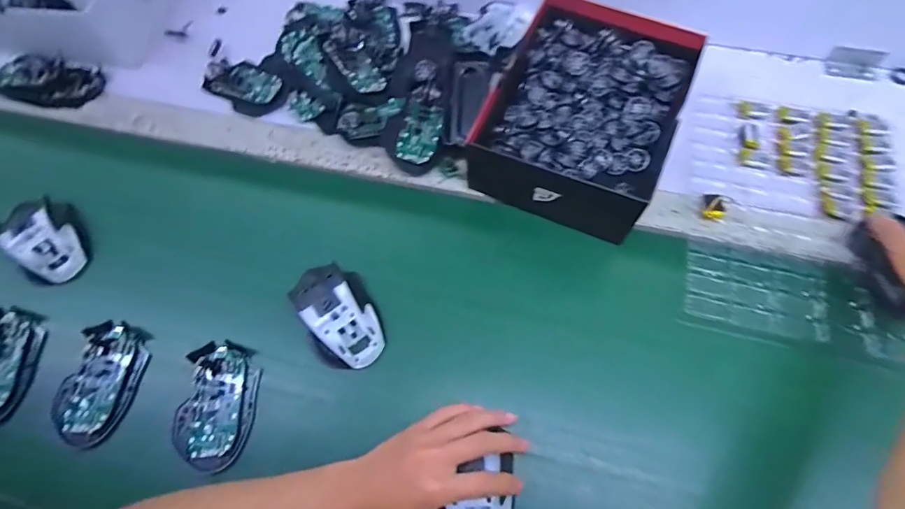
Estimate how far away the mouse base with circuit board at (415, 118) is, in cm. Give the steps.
Edge pixels: (437, 63), (407, 172)
True size ~ 13.6 cm
Size in the image = sqrt((437 - 407)**2 + (172 - 63)**2) = 113 px
Focal length ~ 450 px
Depth = focal length * true size / size in the image = 450 * 13.6 / 113 = 54.2 cm
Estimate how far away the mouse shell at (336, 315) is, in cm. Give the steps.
Edge pixels: (313, 267), (366, 367)
True size ~ 11.3 cm
Size in the image = sqrt((366 - 313)**2 + (367 - 267)**2) = 113 px
Depth = focal length * true size / size in the image = 450 * 11.3 / 113 = 45.0 cm
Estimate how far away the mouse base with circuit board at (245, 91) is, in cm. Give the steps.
Edge pixels: (207, 65), (284, 104)
True size ~ 11.2 cm
Size in the image = sqrt((284 - 207)**2 + (104 - 65)**2) = 86 px
Depth = focal length * true size / size in the image = 450 * 11.2 / 86 = 58.6 cm
